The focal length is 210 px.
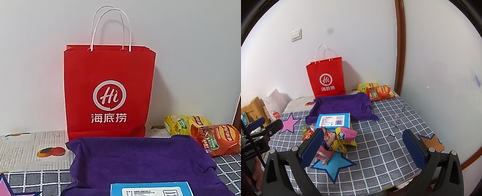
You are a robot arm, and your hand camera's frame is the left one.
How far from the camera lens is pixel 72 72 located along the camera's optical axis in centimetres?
50.4

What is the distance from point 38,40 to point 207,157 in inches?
22.32

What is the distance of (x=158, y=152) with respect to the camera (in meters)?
0.569

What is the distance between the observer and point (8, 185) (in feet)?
1.368

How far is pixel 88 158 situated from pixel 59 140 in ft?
0.471

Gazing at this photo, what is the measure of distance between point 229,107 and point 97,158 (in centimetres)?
60.3

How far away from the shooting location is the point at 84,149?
0.535m

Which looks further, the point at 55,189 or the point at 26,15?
the point at 26,15

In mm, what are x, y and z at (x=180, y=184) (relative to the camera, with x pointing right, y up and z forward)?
(117, -167, 380)

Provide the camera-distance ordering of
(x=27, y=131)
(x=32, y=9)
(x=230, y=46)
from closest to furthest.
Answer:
(x=32, y=9)
(x=27, y=131)
(x=230, y=46)

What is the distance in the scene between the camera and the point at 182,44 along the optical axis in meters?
0.676

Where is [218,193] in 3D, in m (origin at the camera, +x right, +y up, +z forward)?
(0.225, -0.209, 0.413)

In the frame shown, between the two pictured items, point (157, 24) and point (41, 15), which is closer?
point (41, 15)

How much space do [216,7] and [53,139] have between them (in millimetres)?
696

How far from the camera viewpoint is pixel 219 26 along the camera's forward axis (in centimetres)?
67.8

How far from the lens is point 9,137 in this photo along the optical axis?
0.609 m

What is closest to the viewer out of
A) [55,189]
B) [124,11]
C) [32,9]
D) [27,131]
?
[55,189]

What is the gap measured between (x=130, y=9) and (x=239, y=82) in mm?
521

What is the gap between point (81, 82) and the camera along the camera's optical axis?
519mm

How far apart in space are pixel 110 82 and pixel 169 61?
0.253m

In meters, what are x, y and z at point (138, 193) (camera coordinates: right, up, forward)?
(0.032, -0.170, 0.354)

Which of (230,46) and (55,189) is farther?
(230,46)

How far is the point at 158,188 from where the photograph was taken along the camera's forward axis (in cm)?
36.9
